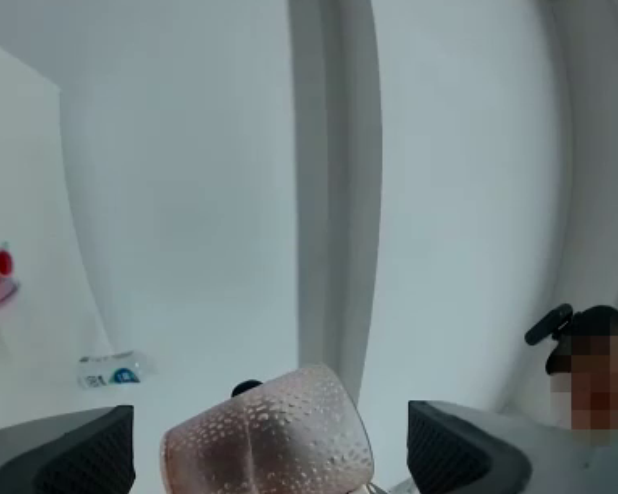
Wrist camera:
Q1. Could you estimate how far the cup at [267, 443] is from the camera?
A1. Close to 0.086 m.

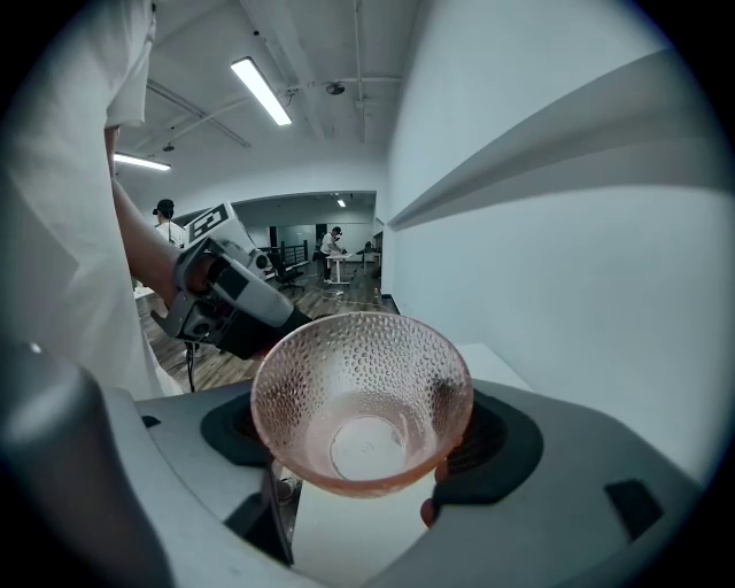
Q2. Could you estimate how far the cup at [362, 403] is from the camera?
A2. Close to 0.110 m.

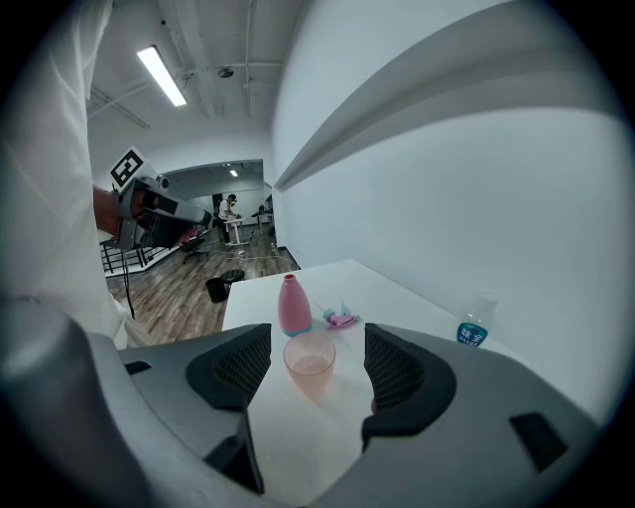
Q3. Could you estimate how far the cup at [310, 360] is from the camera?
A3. Close to 0.233 m.

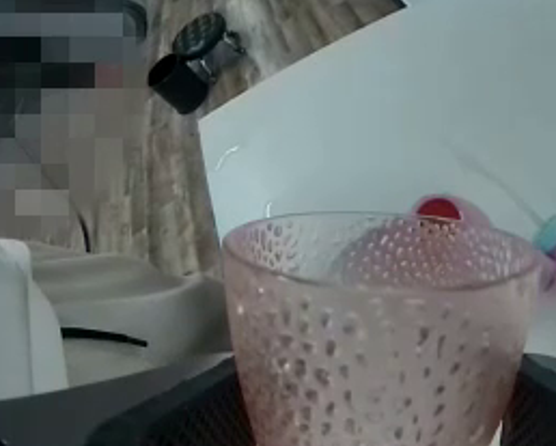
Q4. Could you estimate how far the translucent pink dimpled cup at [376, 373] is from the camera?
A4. Close to 0.054 m.

